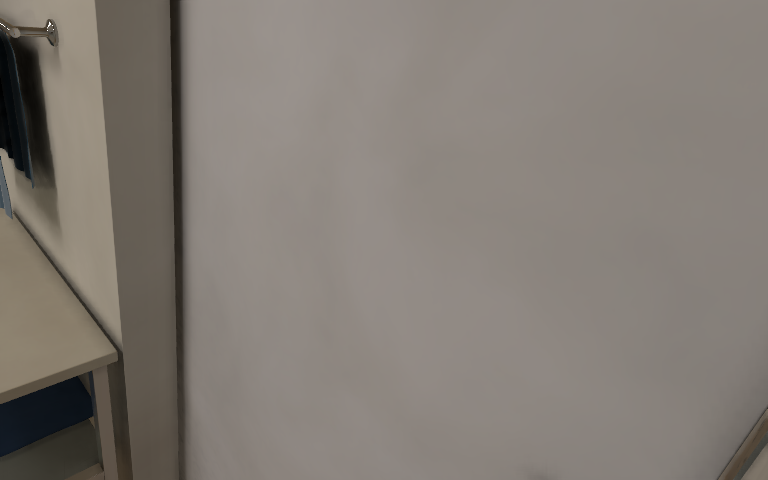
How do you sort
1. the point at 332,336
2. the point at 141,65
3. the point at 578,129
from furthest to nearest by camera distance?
the point at 141,65 → the point at 332,336 → the point at 578,129

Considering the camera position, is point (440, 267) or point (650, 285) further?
point (440, 267)

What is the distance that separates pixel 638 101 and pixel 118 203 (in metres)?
0.89

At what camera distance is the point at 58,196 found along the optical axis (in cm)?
117.1

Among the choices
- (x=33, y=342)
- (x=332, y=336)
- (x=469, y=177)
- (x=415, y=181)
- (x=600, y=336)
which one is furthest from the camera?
(x=33, y=342)

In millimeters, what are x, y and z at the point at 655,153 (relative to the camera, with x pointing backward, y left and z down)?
(-416, -222, -71)

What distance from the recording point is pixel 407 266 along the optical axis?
25.17 inches

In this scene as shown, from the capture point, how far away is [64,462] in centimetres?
121.8

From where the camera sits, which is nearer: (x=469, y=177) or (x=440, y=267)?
(x=469, y=177)

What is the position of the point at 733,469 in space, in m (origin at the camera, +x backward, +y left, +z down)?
(-0.443, -0.305, 0.200)

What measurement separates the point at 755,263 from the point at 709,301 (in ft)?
0.15

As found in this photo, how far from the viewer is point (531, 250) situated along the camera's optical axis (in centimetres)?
51.4

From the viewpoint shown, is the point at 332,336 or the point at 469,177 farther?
the point at 332,336

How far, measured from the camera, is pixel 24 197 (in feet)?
4.62

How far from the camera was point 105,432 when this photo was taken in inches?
46.05

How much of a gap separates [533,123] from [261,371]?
71.5cm

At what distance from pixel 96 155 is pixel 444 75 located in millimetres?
714

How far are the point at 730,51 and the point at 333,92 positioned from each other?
43.6cm

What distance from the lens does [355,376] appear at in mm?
767

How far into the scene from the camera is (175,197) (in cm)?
105.9

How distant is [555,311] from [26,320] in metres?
1.15

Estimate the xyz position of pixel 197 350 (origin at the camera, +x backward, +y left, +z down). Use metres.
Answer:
(-1.160, 0.426, 0.253)

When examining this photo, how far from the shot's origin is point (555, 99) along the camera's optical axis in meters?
0.46
